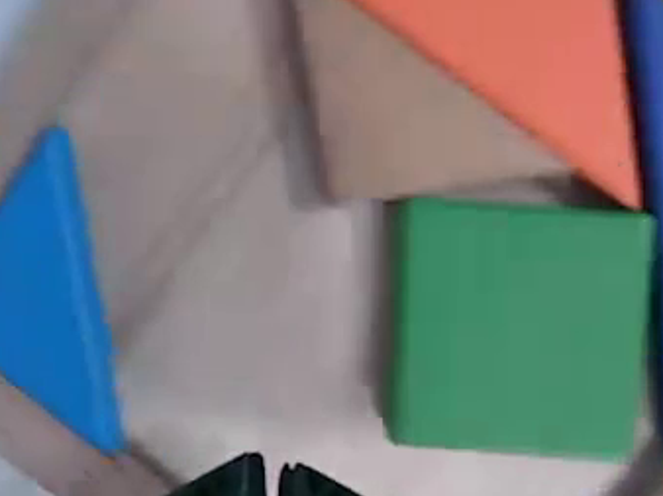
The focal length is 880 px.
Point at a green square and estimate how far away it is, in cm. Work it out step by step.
Location: (518, 326)
Opposite edges: (390, 322), (651, 337)
Size in pixels = sqrt((651 - 390)^2 + (337 - 322)^2) = 261 px
True size ≈ 3.7 cm
Depth = focal length * true size / size in pixels = 880 * 3.7 / 261 = 12.5 cm
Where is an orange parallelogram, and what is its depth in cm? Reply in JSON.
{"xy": [495, 2], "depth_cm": 12.1}
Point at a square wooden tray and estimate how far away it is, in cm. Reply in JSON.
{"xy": [193, 179], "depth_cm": 13.2}
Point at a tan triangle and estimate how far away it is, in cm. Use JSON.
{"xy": [397, 108], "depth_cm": 12.4}
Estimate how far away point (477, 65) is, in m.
0.122
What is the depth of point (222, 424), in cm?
13.8
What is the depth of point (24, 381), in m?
0.133
